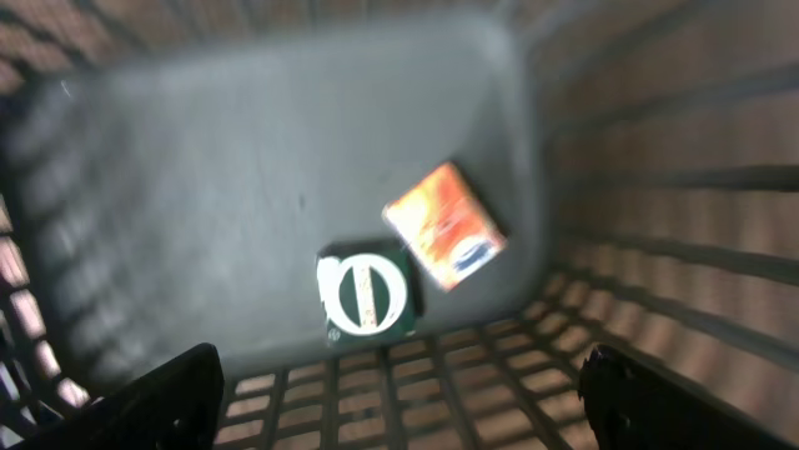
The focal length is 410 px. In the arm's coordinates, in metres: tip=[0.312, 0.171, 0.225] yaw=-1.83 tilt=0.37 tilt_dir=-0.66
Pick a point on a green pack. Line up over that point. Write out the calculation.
Green pack: at (366, 294)
Where the gripper would land: (359, 238)
Offset right in the image ≈ 0.004 m
Offset up in the image ≈ -0.037 m
Image right, in the arm's axes = (cos(yaw), sin(yaw)) = (cos(-1.83), sin(-1.83)) = (-0.256, -0.967)
Image up, in the arm's axes = (-sin(yaw), cos(yaw)) = (0.967, -0.256)
Move = offset right × image right + offset up × image up = 0.004 × (-0.256, -0.967) + (-0.037) × (0.967, -0.256) = (-0.037, 0.006) m
Target = tip + move = (0.312, 0.171) + (-0.037, 0.006) = (0.275, 0.177) m
Length of the move = √((-0.037)² + 0.006²) = 0.037 m
Lined up already (within 0.02 m)? 0.037 ≥ 0.02, so no
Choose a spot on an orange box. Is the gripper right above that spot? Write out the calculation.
Orange box: at (446, 225)
Where the gripper would land: (359, 238)
Offset right in the image ≈ 0.062 m
Offset up in the image ≈ 0.011 m
Image right, in the arm's axes = (cos(yaw), sin(yaw)) = (cos(-1.83), sin(-1.83)) = (-0.256, -0.967)
Image up, in the arm's axes = (-sin(yaw), cos(yaw)) = (0.967, -0.256)
Move = offset right × image right + offset up × image up = 0.062 × (-0.256, -0.967) + 0.011 × (0.967, -0.256) = (-0.005, -0.063) m
Target = tip + move = (0.312, 0.171) + (-0.005, -0.063) = (0.307, 0.108) m
Length of the move = √((-0.005)² + (-0.063)²) = 0.063 m
Lined up (within 0.02 m)? 0.063 ≥ 0.02, so no
